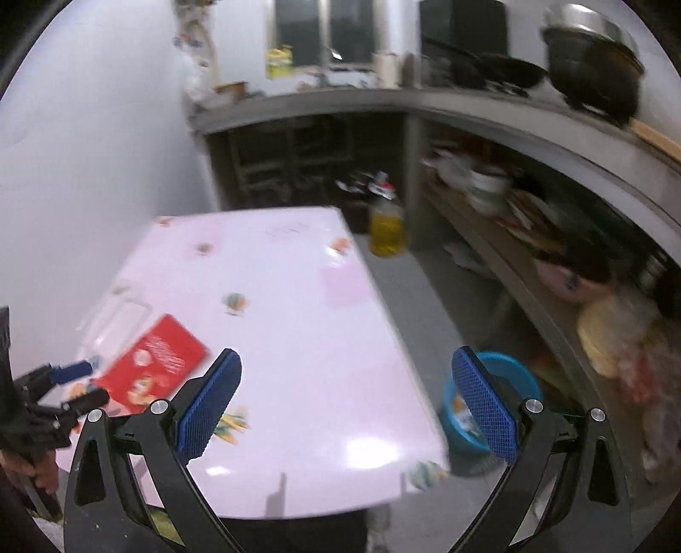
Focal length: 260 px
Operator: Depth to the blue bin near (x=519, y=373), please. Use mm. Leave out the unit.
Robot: 504
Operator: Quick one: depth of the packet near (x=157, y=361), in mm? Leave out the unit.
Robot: 273
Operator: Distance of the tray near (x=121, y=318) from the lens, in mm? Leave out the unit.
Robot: 330
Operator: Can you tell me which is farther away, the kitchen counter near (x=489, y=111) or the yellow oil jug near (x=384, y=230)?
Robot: yellow oil jug
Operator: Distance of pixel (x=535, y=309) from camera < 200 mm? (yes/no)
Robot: No.
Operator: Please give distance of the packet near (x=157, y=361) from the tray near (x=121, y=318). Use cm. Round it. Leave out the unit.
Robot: 16
